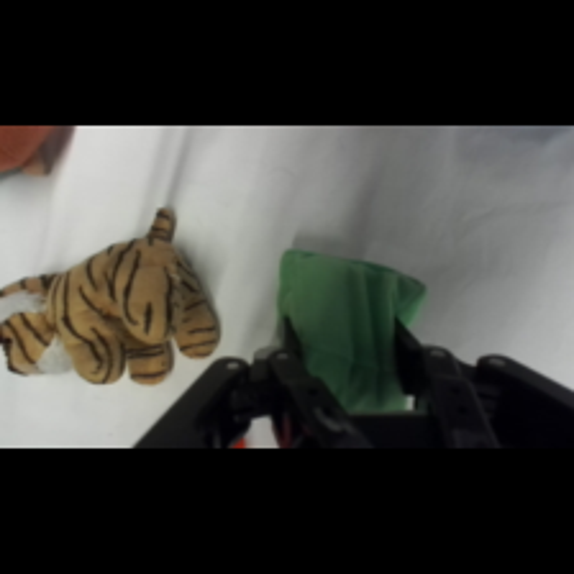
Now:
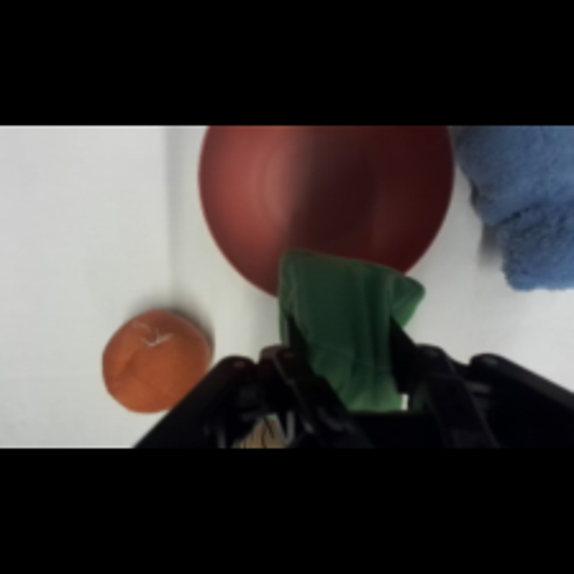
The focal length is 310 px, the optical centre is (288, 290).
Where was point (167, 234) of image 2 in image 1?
out of view
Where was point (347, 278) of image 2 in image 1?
moved
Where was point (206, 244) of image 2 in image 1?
out of view
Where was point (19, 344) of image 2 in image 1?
out of view
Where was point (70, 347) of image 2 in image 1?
out of view
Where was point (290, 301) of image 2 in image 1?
moved
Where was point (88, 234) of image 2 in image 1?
out of view
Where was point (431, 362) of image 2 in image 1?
on the gripper
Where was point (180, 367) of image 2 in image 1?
out of view
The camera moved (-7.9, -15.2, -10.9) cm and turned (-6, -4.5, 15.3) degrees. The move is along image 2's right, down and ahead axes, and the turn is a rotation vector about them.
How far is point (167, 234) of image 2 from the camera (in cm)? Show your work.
Match in image 1: out of view, so can't triangulate
Depth ≈ 29.6 cm
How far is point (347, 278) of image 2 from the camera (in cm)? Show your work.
Match in image 1: it moved, so can't triangulate
Depth ≈ 15.2 cm
